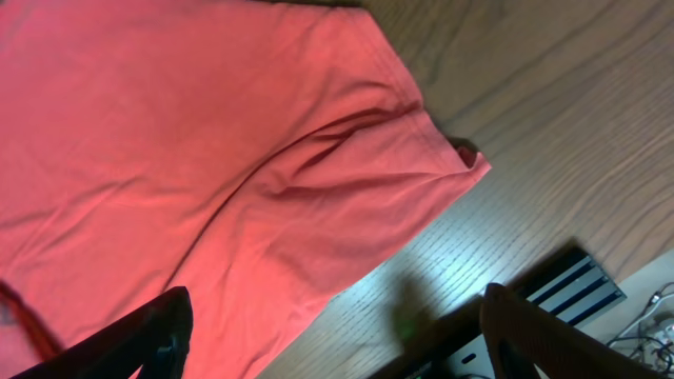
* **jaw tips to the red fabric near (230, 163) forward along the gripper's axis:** 23.7 centimeters.
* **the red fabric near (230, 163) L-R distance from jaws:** Left: 10.2 centimeters.
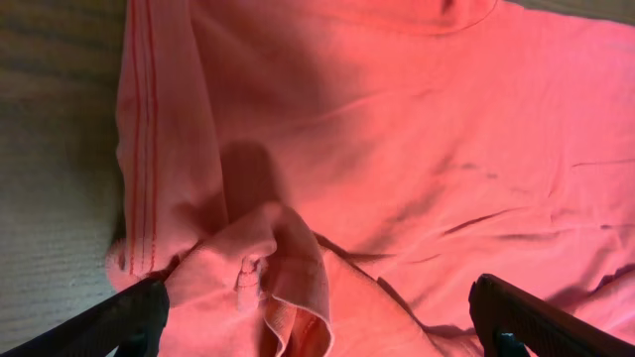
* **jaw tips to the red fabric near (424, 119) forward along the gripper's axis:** 13.6 centimeters.
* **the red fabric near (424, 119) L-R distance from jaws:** Right: 6.9 centimeters.
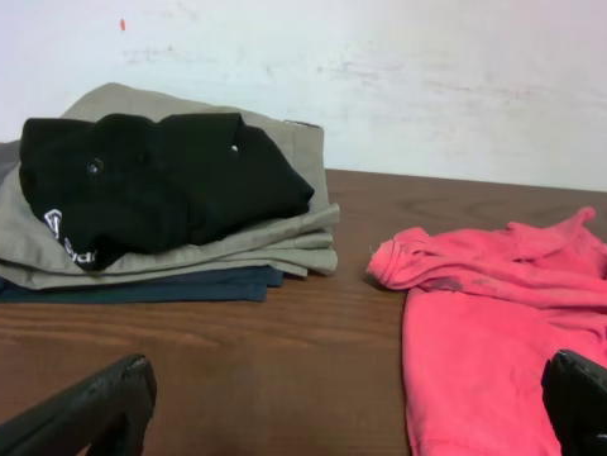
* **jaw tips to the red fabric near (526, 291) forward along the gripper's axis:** 26.0 centimeters.
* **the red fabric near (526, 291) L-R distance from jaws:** Right: 17.1 centimeters.
